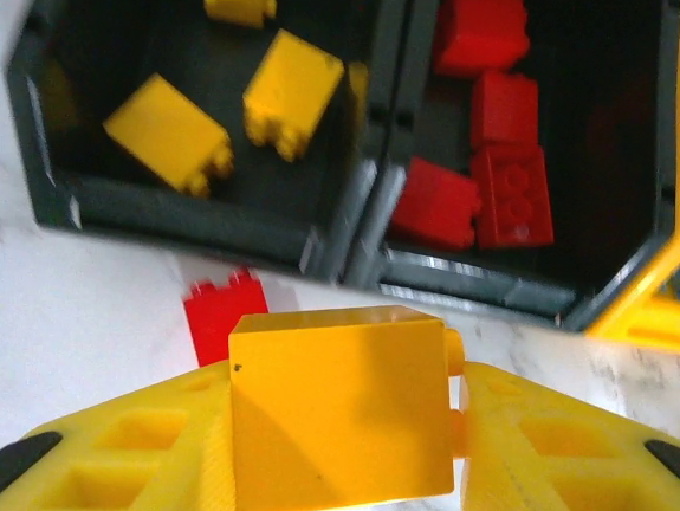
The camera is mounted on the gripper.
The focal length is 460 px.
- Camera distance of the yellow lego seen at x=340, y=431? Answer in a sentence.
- That's 8.3 cm.
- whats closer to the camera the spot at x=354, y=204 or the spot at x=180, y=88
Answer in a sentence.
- It's the spot at x=354, y=204.
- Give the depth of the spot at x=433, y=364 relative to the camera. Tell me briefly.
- Maybe 8.4 cm.
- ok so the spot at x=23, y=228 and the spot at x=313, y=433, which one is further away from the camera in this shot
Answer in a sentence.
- It's the spot at x=23, y=228.
